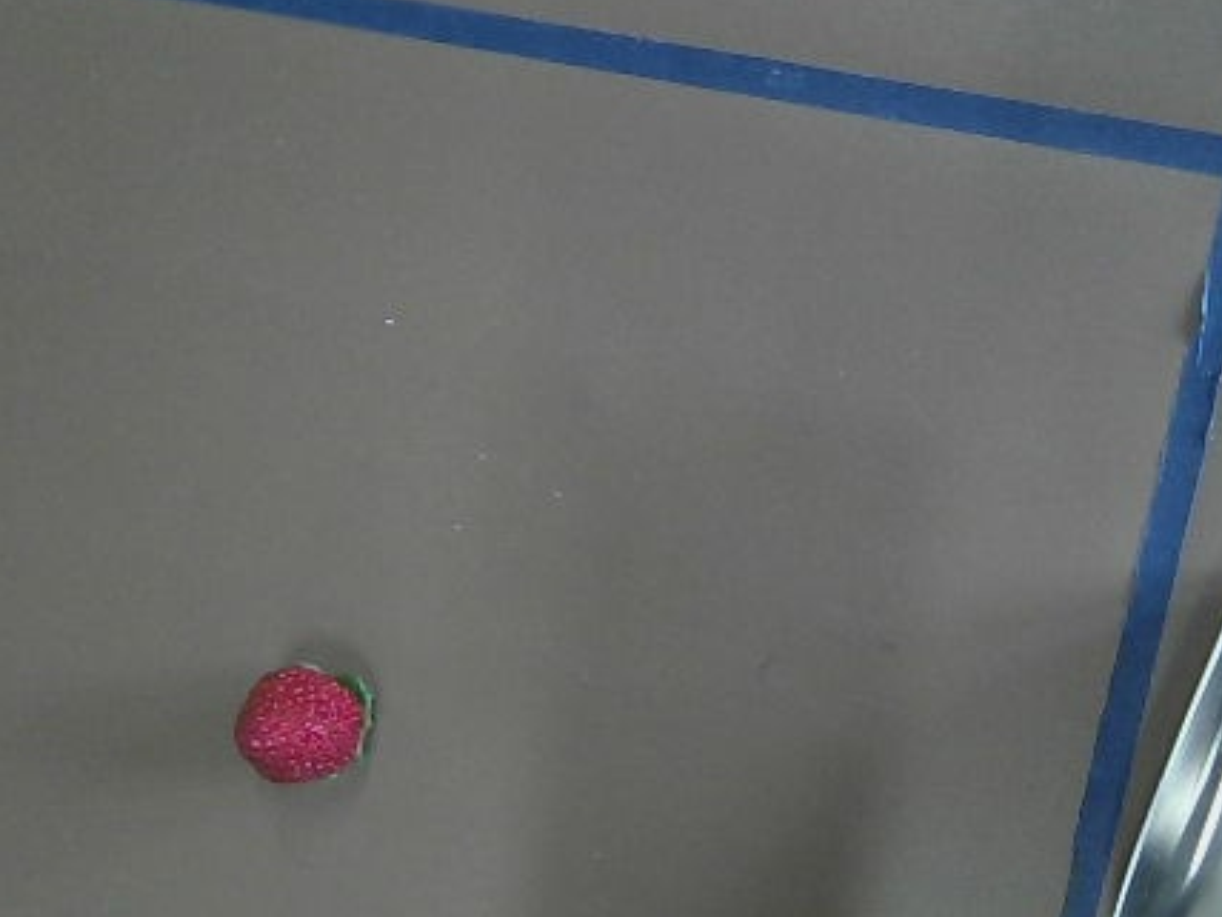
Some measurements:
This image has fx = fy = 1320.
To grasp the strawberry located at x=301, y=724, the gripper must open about 3.1 cm.
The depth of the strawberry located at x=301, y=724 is 34.0 cm.
